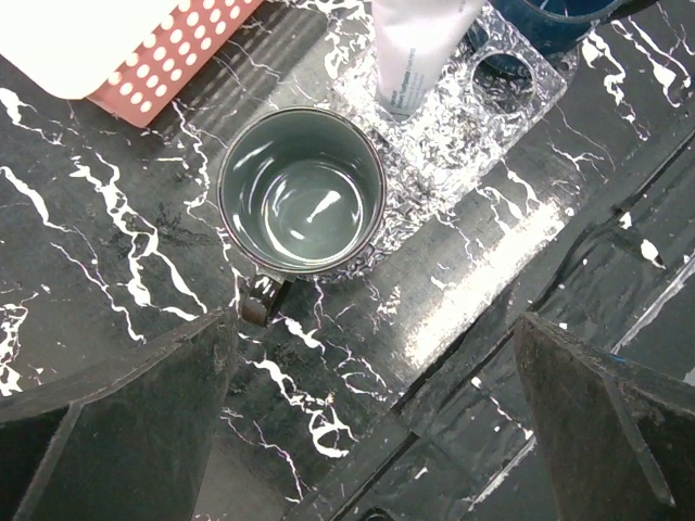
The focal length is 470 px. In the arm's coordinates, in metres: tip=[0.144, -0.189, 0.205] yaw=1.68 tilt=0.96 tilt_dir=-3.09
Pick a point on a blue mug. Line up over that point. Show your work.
Blue mug: at (554, 22)
Where the gripper would land: (356, 310)
Offset right in the image ≈ 0.111 m
Offset up in the image ≈ 0.168 m
Image right, in the arm's axes = (cos(yaw), sin(yaw)) = (cos(1.68), sin(1.68)) = (-0.109, 0.994)
Image up, in the arm's axes = (-sin(yaw), cos(yaw)) = (-0.994, -0.109)
Move = offset right × image right + offset up × image up = 0.111 × (-0.109, 0.994) + 0.168 × (-0.994, -0.109) = (-0.179, 0.092) m
Goal = tip + move = (0.144, -0.189) + (-0.179, 0.092) = (-0.035, -0.097) m
Distance to move = √((-0.179)² + 0.092²) = 0.201 m
Lined up to begin with (within 0.02 m)? 0.201 ≥ 0.02, so no
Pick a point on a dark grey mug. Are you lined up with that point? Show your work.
Dark grey mug: at (302, 183)
Where the gripper would land: (356, 310)
Offset right in the image ≈ -0.039 m
Offset up in the image ≈ 0.089 m
Image right, in the arm's axes = (cos(yaw), sin(yaw)) = (cos(1.68), sin(1.68)) = (-0.109, 0.994)
Image up, in the arm's axes = (-sin(yaw), cos(yaw)) = (-0.994, -0.109)
Move = offset right × image right + offset up × image up = -0.039 × (-0.109, 0.994) + 0.089 × (-0.994, -0.109) = (-0.084, -0.048) m
Goal = tip + move = (0.144, -0.189) + (-0.084, -0.048) = (0.060, -0.237) m
Distance to move = √((-0.084)² + (-0.048)²) = 0.097 m
Lined up (within 0.02 m)? 0.097 ≥ 0.02, so no
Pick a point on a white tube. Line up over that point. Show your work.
White tube: at (419, 26)
Where the gripper would land: (356, 310)
Offset right in the image ≈ 0.023 m
Offset up in the image ≈ 0.125 m
Image right, in the arm's axes = (cos(yaw), sin(yaw)) = (cos(1.68), sin(1.68)) = (-0.109, 0.994)
Image up, in the arm's axes = (-sin(yaw), cos(yaw)) = (-0.994, -0.109)
Move = offset right × image right + offset up × image up = 0.023 × (-0.109, 0.994) + 0.125 × (-0.994, -0.109) = (-0.127, 0.009) m
Goal = tip + move = (0.144, -0.189) + (-0.127, 0.009) = (0.017, -0.180) m
Distance to move = √((-0.127)² + 0.009²) = 0.127 m
Lined up to begin with (within 0.02 m)? 0.127 ≥ 0.02, so no
